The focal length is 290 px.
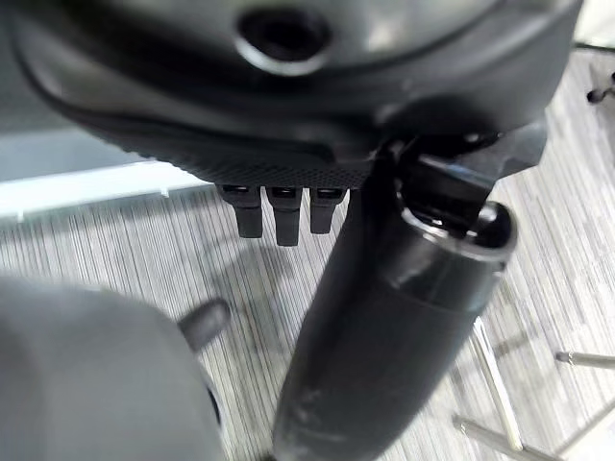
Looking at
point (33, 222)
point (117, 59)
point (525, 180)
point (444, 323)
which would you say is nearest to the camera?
point (117, 59)

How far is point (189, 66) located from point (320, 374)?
0.258ft

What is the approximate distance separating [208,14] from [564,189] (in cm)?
108.0

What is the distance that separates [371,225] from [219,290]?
562 millimetres

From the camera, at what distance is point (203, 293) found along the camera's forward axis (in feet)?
1.861

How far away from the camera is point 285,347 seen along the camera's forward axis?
0.601 metres

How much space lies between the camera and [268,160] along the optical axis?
64mm

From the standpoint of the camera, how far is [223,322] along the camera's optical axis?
0.533 m

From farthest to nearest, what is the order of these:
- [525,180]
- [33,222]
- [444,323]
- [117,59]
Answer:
[525,180]
[33,222]
[444,323]
[117,59]

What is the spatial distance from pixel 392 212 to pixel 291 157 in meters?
0.025

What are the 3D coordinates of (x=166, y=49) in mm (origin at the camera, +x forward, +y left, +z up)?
(44, 23, 29)

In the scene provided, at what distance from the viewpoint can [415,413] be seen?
82 millimetres

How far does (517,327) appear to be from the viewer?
0.717 meters

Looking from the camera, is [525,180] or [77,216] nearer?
[77,216]

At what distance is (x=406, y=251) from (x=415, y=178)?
0.053 feet

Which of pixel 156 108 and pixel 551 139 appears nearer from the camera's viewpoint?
pixel 156 108

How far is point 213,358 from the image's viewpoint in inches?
21.98

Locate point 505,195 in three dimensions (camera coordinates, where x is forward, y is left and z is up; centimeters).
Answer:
(77.9, -49.3, 12.3)

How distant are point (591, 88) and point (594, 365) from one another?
86.5 cm

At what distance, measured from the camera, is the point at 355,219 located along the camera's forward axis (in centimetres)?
7.4

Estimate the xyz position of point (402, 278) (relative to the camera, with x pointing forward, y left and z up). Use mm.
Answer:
(67, -19, -8)

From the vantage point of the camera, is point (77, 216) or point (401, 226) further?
point (77, 216)

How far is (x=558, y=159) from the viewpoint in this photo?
2.786ft
